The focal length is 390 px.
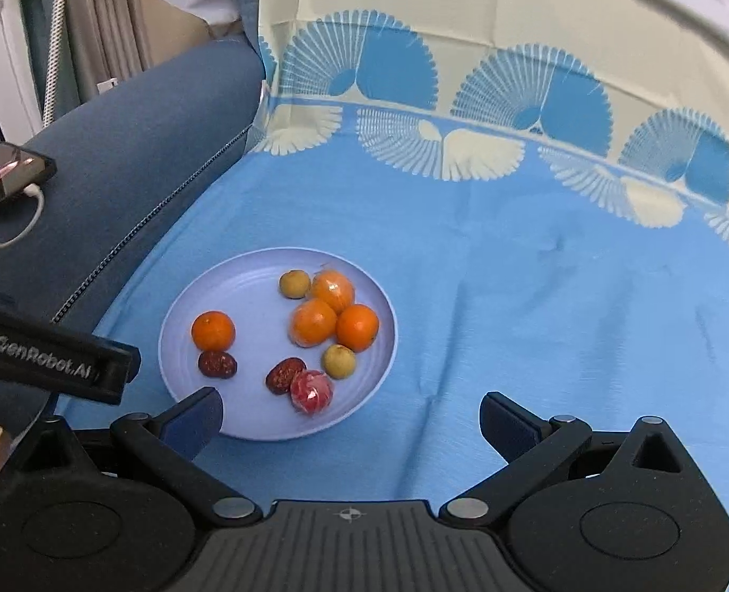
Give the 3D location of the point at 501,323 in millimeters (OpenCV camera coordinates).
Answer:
(125, 25, 348)

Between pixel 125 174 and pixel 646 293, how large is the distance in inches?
23.10

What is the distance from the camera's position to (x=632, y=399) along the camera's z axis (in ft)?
0.93

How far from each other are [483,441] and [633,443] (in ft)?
0.70

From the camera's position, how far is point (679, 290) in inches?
14.67

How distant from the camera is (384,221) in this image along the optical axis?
1.490 feet

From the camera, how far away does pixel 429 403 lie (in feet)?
0.96

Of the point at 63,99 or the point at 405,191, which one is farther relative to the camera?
the point at 63,99

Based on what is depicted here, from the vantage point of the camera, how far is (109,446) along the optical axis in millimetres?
76

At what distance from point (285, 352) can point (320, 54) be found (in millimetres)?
496

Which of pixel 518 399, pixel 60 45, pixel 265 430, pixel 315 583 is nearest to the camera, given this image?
pixel 315 583

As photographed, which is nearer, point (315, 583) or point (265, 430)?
point (315, 583)

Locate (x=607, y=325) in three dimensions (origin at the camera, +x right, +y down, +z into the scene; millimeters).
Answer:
(243, 29, 343)

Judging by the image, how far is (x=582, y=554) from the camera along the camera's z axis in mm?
41

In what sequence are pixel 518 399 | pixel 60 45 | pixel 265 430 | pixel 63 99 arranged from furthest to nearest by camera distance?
pixel 63 99 → pixel 60 45 → pixel 518 399 → pixel 265 430

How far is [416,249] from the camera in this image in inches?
16.55

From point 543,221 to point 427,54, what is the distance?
12.57 inches

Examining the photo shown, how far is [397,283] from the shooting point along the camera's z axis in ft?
1.27

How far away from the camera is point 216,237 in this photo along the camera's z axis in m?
0.43

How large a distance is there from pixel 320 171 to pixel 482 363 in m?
0.35

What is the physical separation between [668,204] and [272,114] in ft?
2.23

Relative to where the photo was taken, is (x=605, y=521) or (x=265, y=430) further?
(x=265, y=430)

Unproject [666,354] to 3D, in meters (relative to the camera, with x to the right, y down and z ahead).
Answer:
(0.307, 0.058, 0.315)
